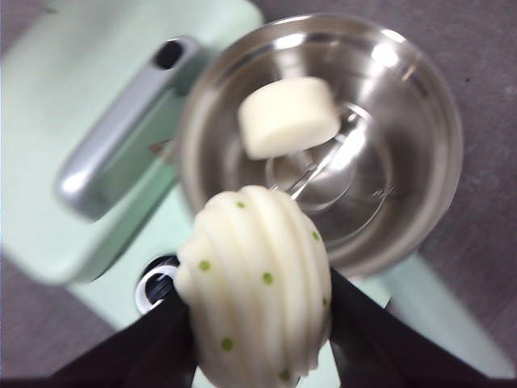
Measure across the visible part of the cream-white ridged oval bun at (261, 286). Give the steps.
Real size ≈ 4.2 cm
Edges: (175, 286), (330, 286)
Size in the image = 330 - 175 = 155 px
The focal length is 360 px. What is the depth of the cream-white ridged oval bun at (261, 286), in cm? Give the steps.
Depth = focal length · real size / size in the image = 360 · 4.2 / 155 = 9.8 cm
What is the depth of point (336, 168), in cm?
25.0
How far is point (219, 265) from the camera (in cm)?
9.3
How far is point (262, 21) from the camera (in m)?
0.296
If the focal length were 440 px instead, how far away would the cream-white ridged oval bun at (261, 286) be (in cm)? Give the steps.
Depth = focal length · real size / size in the image = 440 · 4.2 / 155 = 11.9 cm
